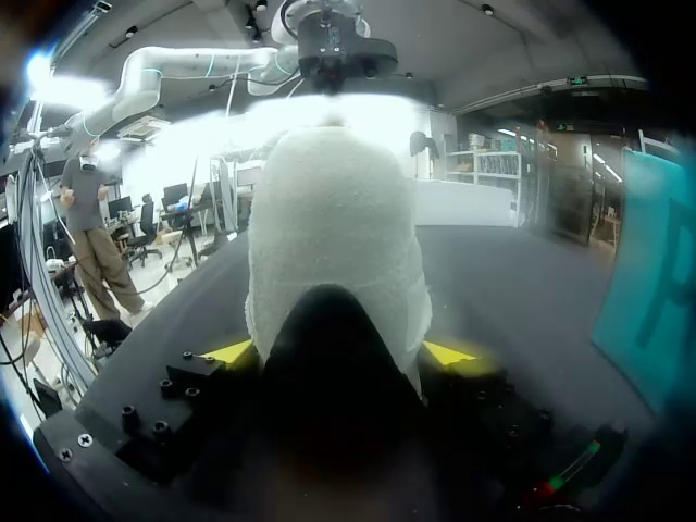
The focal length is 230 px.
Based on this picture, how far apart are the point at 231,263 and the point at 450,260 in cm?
30.0

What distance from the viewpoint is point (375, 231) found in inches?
2.82

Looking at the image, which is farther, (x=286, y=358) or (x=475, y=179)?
(x=475, y=179)

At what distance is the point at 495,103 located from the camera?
2.831 meters

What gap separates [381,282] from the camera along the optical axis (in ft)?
0.244

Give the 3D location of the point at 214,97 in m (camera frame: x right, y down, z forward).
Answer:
(-2.566, -3.404, 3.232)

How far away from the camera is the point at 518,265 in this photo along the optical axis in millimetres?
244

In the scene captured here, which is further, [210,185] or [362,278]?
[210,185]

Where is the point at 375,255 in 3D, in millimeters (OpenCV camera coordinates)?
(11, -3, 73)

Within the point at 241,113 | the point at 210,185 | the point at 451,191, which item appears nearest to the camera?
the point at 451,191

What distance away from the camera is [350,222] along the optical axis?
70 mm

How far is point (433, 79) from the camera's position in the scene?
3.278 metres

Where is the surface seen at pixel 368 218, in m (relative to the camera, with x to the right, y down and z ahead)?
(0.009, -0.014, 0.071)

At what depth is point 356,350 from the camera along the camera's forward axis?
7.0 cm

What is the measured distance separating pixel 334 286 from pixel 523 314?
183 mm

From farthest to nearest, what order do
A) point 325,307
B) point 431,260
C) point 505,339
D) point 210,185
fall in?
1. point 210,185
2. point 431,260
3. point 505,339
4. point 325,307

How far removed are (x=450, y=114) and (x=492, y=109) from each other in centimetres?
110.4

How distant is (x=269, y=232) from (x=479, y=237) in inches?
16.50

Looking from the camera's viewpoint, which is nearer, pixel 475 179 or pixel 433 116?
pixel 475 179

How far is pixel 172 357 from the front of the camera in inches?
4.89

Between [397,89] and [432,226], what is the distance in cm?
496.2

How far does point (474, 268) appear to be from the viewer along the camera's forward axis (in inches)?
9.74

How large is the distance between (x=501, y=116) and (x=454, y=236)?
5.121 metres
